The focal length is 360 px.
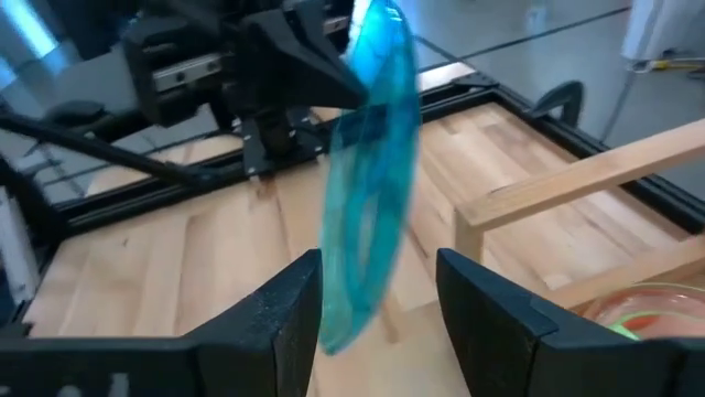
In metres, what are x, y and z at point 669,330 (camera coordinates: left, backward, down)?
(-0.254, -0.283, 0.104)

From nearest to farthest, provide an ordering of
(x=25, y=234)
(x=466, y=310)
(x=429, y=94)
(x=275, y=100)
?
(x=466, y=310), (x=275, y=100), (x=25, y=234), (x=429, y=94)

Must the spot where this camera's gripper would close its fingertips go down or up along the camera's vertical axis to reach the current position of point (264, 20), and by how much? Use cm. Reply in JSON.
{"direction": "up", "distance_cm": 12.3}

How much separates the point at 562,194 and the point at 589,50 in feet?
10.235

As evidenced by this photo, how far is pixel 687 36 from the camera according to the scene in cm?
226.8

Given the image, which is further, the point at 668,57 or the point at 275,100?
the point at 668,57

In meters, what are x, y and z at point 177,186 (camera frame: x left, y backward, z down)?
(0.270, -0.551, -0.022)

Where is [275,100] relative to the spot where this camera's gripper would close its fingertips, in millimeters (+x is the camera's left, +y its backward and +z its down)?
(59, -120, -83)

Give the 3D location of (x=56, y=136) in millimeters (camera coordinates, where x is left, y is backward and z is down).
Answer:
(373, -446, -82)

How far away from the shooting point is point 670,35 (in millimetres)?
2240

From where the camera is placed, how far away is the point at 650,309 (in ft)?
0.961

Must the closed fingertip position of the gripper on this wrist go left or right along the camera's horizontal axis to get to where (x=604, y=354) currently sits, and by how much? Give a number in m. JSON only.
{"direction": "right", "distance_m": 0.023}

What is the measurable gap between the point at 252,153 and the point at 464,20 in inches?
141.14

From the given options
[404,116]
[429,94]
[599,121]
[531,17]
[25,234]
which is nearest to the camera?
[404,116]

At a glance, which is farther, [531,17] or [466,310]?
[531,17]

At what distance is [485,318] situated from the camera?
0.251 ft

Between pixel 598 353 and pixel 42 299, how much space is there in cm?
58.9

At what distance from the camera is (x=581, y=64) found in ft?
8.111

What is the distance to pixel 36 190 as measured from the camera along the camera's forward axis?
49.3cm

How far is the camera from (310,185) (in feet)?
1.699

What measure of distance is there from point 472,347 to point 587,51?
3.241 meters

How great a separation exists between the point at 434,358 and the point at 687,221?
0.289 meters

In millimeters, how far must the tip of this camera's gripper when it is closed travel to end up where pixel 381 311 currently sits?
256

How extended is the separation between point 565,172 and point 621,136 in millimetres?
2083

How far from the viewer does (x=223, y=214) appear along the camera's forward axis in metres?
0.507

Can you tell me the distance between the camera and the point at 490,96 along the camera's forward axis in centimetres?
59.8
